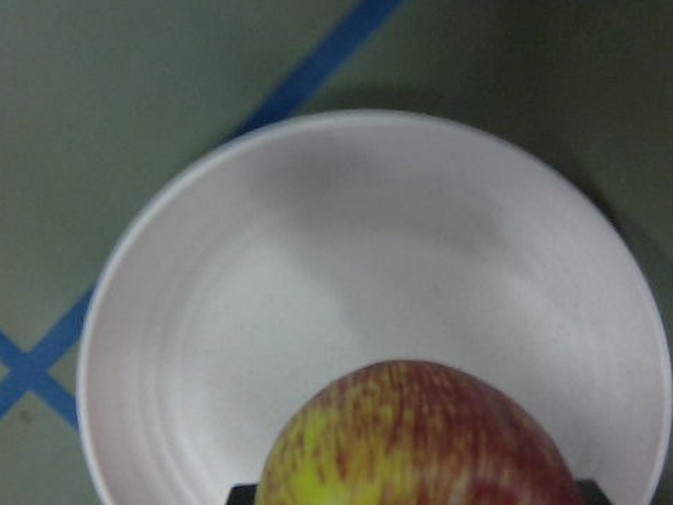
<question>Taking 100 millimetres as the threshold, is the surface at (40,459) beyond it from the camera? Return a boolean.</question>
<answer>true</answer>
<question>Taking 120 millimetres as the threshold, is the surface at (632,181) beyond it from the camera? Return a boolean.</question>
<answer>true</answer>
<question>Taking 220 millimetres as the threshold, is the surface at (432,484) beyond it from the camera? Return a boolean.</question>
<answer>false</answer>
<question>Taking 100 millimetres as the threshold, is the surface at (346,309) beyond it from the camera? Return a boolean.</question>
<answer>true</answer>
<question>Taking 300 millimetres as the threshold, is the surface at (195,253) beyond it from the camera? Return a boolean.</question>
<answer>false</answer>
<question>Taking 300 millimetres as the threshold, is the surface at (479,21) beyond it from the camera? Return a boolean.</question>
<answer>false</answer>
